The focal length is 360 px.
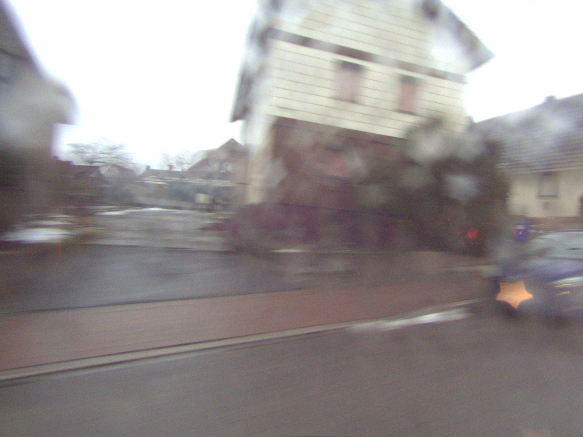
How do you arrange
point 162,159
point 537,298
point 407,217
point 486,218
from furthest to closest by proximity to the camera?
point 162,159
point 486,218
point 407,217
point 537,298

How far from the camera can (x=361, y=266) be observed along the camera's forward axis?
28.4 feet

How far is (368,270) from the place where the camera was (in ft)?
28.6

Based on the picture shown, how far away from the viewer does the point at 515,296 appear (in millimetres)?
5453

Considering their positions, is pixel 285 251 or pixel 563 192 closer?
pixel 285 251

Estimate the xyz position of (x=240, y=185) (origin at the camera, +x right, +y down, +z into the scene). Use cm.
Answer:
(-213, -133, 1541)

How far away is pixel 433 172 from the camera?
9.31m

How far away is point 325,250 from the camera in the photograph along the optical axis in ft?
27.7

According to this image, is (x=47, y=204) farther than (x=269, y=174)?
No

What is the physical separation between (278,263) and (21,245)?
4692 mm

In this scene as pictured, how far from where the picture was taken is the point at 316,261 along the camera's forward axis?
320 inches

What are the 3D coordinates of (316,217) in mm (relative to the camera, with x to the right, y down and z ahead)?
(741, -20, 10699)

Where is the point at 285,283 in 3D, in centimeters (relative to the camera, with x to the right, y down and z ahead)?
(-12, 125, 721)

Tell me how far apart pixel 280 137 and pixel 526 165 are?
49.8 ft

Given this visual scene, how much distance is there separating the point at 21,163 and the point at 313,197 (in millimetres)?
6780

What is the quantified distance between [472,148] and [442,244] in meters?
2.78

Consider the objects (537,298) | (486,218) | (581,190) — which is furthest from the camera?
(581,190)

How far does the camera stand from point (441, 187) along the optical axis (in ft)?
30.7

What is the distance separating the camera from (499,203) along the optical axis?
10252mm

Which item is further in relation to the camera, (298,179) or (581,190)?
(581,190)

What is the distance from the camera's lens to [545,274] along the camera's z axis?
5.23m

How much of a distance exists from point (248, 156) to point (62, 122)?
11452 mm

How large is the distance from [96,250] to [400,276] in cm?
710
